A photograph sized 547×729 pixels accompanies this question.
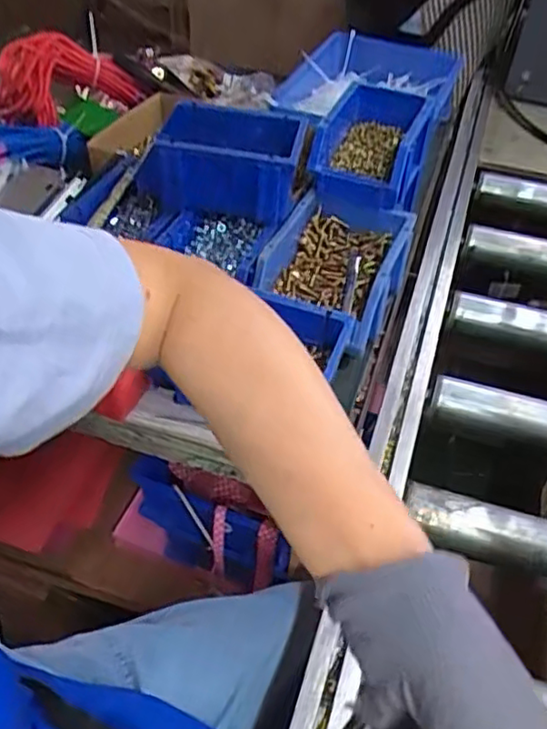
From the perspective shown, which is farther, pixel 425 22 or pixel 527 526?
pixel 425 22

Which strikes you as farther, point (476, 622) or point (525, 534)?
point (525, 534)

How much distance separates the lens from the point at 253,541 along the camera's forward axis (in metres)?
0.721

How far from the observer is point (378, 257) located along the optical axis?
2.296ft

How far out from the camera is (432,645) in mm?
255

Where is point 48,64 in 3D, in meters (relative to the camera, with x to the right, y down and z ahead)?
(-0.274, -0.365, 0.829)

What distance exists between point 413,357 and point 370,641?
47.4cm

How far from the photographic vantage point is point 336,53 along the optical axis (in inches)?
43.27

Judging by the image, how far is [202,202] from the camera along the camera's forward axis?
688mm

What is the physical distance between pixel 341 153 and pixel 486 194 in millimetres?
319

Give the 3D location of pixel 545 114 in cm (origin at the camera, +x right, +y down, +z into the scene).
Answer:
(44.8, -40.9, 110.0)

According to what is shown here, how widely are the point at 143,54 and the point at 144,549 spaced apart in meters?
0.653

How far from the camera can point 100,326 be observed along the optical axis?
0.323 metres

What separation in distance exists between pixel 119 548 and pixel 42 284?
0.651 metres

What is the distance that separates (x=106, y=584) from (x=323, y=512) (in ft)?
2.121

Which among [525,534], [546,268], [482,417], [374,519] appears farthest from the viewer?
[546,268]

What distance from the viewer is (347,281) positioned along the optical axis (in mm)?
667

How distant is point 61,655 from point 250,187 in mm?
462

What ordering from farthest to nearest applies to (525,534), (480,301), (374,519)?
(480,301) → (525,534) → (374,519)

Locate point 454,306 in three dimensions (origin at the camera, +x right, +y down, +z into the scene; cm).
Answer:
(21.5, -6.8, 77.8)

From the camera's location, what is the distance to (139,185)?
694mm

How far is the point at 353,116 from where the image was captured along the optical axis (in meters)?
0.789

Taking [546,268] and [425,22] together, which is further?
[425,22]
